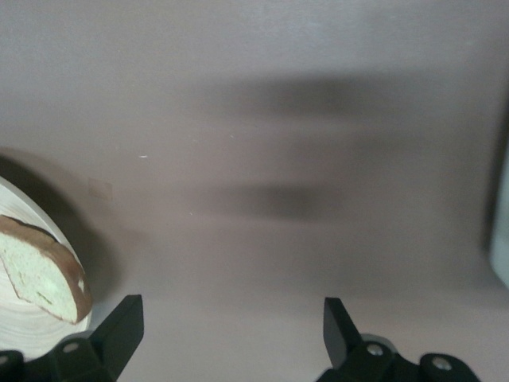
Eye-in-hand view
Q: Would the gripper fingertips be able to reach the plate seen at (30, 330) by moving at most 0.2 m in a straight line? Answer yes or no.
A: No
Q: What displacement of the bread seen at (46, 276), in camera-frame left/right, up/down and forward/back, would make it coincide with the plate seen at (30, 330)?
A: 0.088 m to the left, then 0.103 m down, then 0.095 m forward
